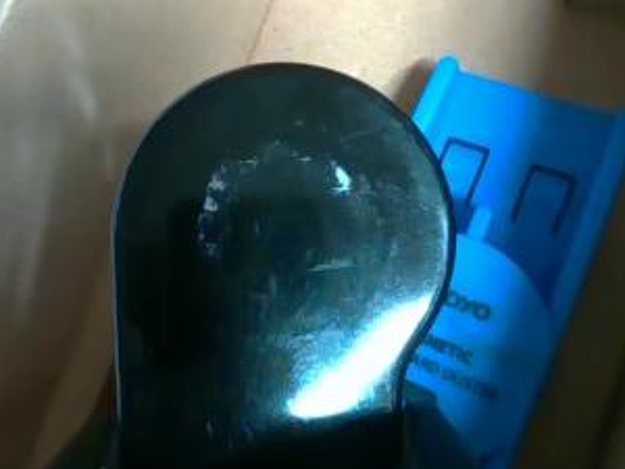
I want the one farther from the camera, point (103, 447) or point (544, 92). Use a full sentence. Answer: Checking point (103, 447) against point (544, 92), the farther from the camera turns out to be point (544, 92).
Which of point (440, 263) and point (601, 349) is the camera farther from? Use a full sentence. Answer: Of point (440, 263) and point (601, 349), the one sitting further away is point (601, 349).
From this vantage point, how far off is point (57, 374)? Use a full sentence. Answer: Point (57, 374) lies at roughly 7.0 inches from the camera.
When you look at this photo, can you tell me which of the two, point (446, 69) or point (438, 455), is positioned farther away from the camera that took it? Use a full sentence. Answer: In terms of distance to the camera, between point (446, 69) and point (438, 455) the larger belongs to point (446, 69).
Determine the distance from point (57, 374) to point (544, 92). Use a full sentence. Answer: In the real scene, point (57, 374) and point (544, 92) are separated by 6.1 inches, point to point.
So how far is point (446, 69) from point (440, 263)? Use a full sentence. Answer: Measured point to point, point (446, 69) and point (440, 263) are 4.4 inches apart.
